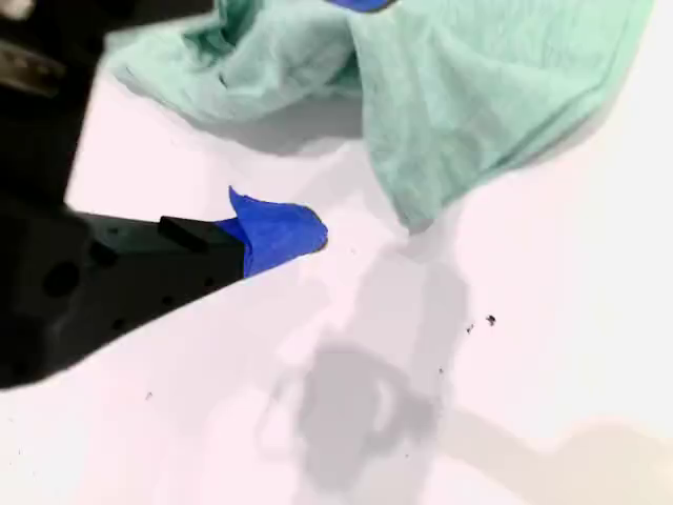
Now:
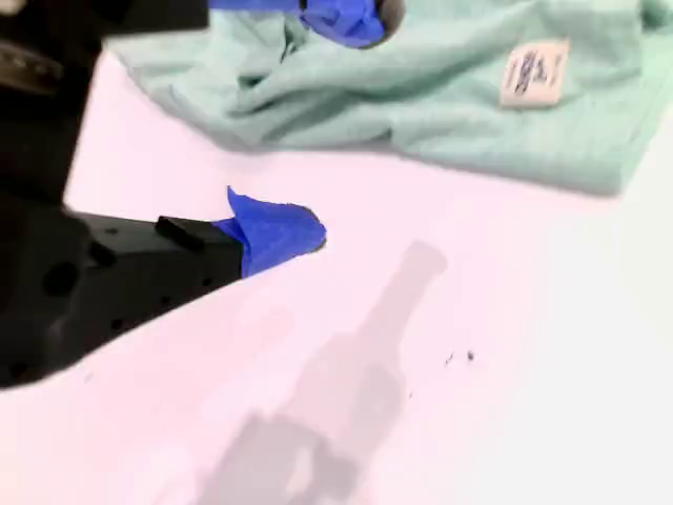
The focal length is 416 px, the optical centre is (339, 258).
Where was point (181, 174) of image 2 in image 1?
[174, 204]
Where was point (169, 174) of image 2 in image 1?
[164, 206]
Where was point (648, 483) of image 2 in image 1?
out of view
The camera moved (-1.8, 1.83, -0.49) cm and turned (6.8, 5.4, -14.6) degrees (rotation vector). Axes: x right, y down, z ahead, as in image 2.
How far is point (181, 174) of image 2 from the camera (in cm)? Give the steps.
Same point in image 1: (174, 204)
Lens distortion: small
Corrected for the turn = (174, 204) rotated by (-6.8, -5.4, 14.6) degrees = (143, 206)
Disparity in x = 143 - 181 = -38 px
Pixels from centre = 143 - 339 = -196 px
Depth = (focal length * move right - pixels from centre * move ahead) / disparity = (416 * (-1.8) - (-196) * (-0.49)) / (-38) = (-748.8 - 96.04) / (-38) = -844.84 / (-38) = 22.2 cm
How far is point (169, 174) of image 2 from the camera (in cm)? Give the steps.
Same point in image 1: (164, 206)
Lens distortion: small
Corrected for the turn = (164, 206) rotated by (-6.8, -5.4, 14.6) degrees = (133, 205)
Disparity in x = 133 - 169 = -36 px
Pixels from centre = 133 - 339 = -206 px
Depth = (focal length * move right - pixels from centre * move ahead) / disparity = (416 * (-1.8) - (-206) * (-0.49)) / (-36) = (-748.8 - 100.94) / (-36) = -849.74 / (-36) = 23.6 cm
